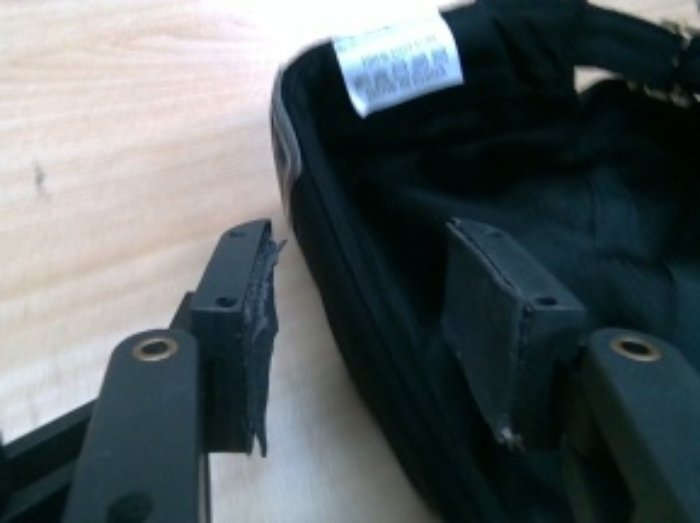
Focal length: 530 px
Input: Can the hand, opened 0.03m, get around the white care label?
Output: yes
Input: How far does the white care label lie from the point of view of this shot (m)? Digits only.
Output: 0.131
